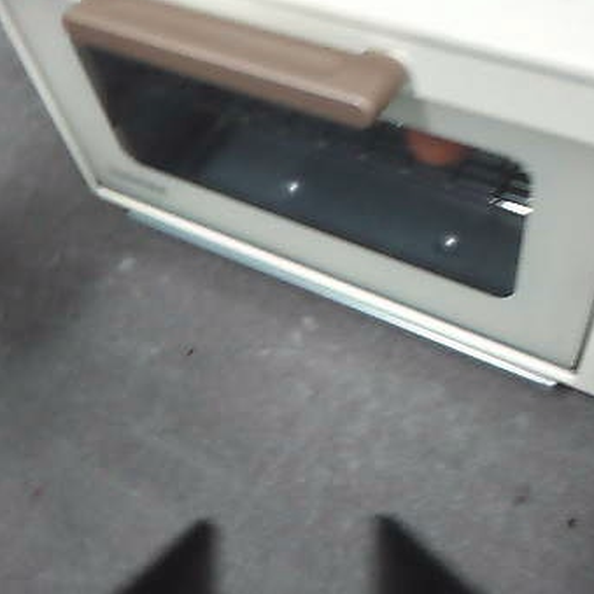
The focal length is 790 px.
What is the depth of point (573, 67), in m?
0.234
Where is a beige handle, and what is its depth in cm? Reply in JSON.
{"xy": [344, 88], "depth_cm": 25.8}
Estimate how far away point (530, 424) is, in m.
0.392
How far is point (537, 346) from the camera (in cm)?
36.6
